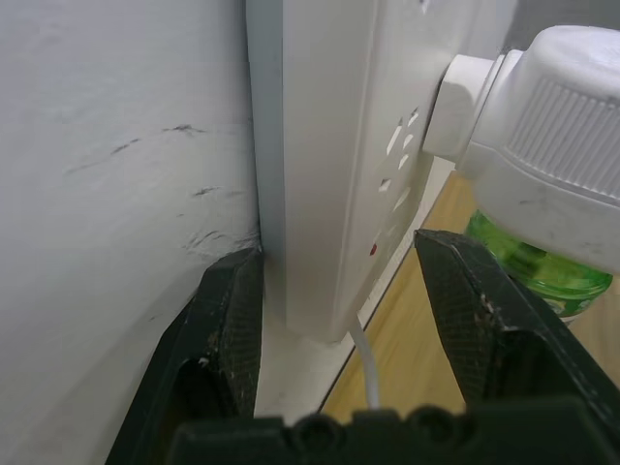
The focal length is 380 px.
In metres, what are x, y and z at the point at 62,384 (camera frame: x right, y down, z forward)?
(-0.047, 0.029, 0.072)

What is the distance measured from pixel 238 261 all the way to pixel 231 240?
0.036 feet

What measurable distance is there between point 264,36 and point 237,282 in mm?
47

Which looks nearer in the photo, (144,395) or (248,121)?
(144,395)

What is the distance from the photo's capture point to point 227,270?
0.081m

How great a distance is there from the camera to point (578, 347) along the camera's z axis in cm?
6.0

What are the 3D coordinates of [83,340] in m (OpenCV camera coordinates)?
(-0.044, 0.021, 0.072)

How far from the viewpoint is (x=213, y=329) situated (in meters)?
0.068

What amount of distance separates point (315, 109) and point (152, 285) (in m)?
0.050

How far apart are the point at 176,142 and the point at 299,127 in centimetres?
2.4

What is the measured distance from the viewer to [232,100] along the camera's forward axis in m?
0.080

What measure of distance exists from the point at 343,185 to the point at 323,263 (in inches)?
1.02

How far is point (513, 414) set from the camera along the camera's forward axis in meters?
0.055

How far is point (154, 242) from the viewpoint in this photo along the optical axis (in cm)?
7.8

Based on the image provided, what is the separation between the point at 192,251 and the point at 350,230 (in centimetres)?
3.8

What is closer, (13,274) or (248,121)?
(13,274)

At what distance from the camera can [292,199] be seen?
9.0 centimetres

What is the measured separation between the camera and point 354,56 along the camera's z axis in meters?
0.064

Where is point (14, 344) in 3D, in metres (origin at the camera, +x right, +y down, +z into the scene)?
(-0.049, 0.018, 0.062)

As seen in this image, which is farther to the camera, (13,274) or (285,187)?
(285,187)

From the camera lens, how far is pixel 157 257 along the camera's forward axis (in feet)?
0.264
